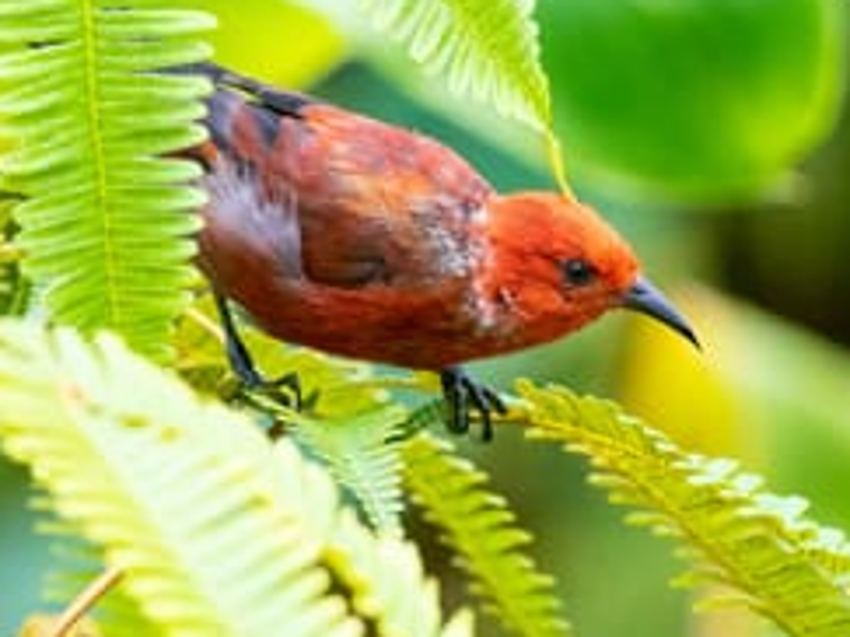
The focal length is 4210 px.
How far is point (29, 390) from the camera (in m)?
0.449
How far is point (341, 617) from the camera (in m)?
0.452
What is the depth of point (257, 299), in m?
0.718
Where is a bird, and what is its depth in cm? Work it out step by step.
Pixel: (393, 246)
Opposite edges: (190, 155), (697, 344)
Size in the image = √((697 - 190)² + (344 - 155)²) = 541 px
Physical size ≈ 9.7 cm
Distance = focal length × physical size / size in the image = 4210 × 9.7 / 541 = 75.5 cm
